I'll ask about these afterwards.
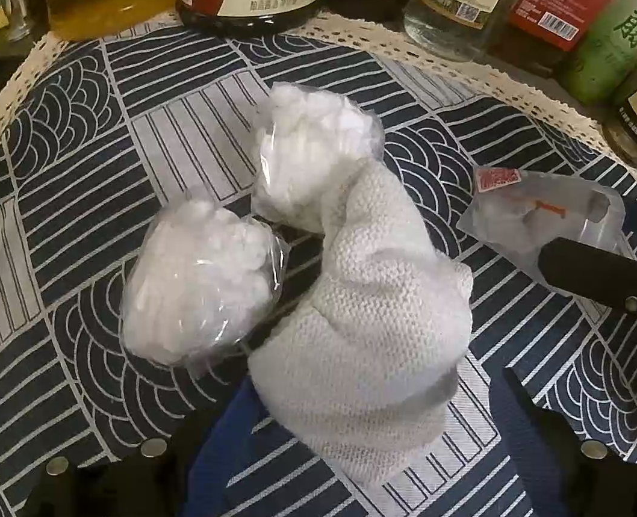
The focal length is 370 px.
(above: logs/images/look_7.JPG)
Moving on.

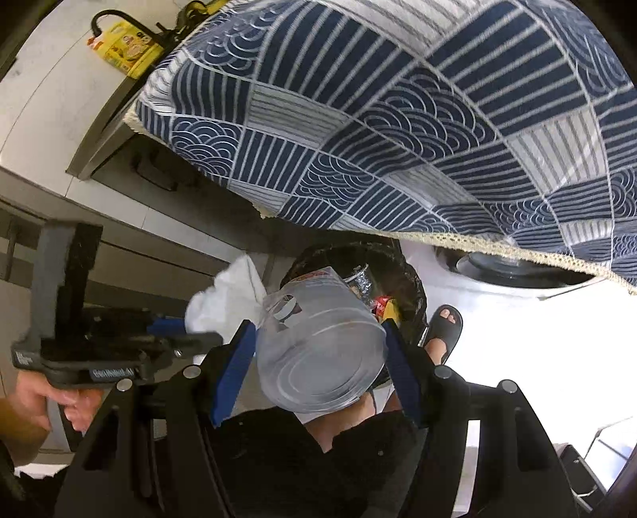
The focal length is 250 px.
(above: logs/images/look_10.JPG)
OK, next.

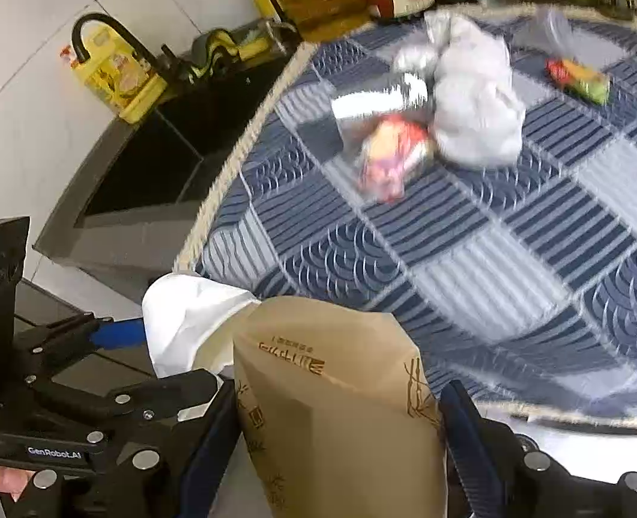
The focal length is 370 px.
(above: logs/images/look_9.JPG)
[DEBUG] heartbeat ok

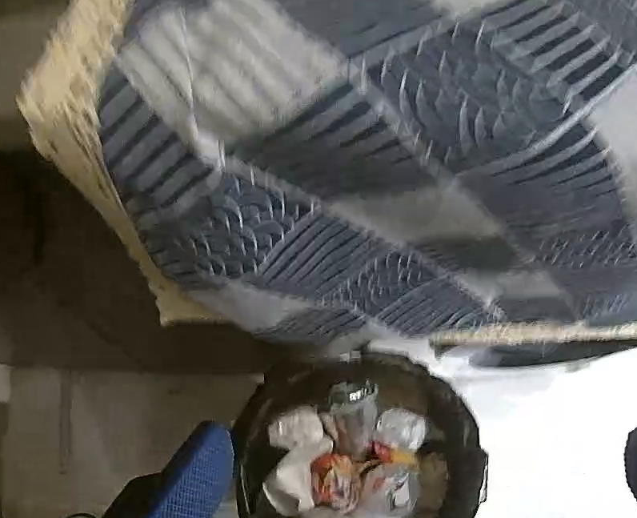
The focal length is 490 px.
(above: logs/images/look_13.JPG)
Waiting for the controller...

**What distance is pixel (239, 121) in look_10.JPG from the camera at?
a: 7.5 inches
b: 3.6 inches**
a: 7.5 inches

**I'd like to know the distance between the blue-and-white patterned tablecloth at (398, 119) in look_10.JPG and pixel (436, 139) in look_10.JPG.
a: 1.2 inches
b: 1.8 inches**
a: 1.2 inches

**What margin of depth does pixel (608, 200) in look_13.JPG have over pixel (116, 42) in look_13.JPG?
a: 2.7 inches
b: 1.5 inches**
b: 1.5 inches

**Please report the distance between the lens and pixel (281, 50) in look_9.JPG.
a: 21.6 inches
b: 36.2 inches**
a: 21.6 inches

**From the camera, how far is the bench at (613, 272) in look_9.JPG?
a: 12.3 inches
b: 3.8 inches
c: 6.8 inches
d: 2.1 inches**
c: 6.8 inches

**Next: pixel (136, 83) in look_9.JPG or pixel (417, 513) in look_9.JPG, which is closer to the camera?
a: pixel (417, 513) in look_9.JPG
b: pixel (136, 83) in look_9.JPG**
a: pixel (417, 513) in look_9.JPG

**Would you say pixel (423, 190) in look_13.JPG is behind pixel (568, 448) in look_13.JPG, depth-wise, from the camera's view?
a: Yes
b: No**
b: No

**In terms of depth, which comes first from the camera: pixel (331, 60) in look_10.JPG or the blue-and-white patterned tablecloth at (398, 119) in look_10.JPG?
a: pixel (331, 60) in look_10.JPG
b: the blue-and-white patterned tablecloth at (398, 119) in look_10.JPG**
a: pixel (331, 60) in look_10.JPG

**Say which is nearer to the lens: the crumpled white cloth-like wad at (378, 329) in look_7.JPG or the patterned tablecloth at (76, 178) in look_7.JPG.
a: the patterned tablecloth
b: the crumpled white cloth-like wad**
b: the crumpled white cloth-like wad

